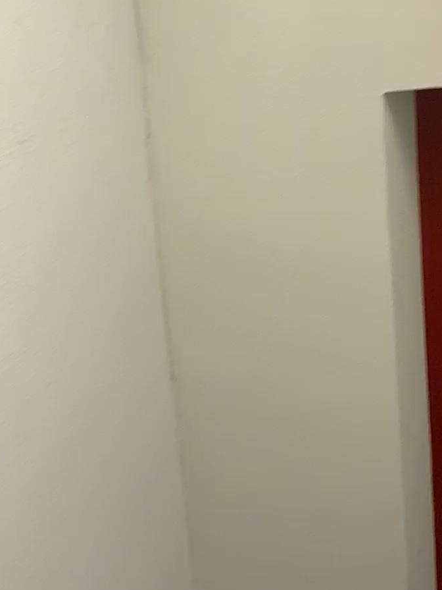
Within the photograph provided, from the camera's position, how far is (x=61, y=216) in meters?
1.94

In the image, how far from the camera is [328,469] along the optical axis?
8.15 ft

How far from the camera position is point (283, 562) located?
2570 millimetres

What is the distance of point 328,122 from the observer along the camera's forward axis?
7.28 ft

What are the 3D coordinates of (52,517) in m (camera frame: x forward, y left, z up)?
(1.94, 0.30, -0.40)

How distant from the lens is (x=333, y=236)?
230 centimetres

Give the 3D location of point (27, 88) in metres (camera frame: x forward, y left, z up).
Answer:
(1.78, 0.34, 0.35)

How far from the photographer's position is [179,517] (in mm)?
2509

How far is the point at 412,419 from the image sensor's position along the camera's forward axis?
2.79 m

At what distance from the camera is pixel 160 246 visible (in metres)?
2.30

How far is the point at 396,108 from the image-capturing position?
7.97 ft
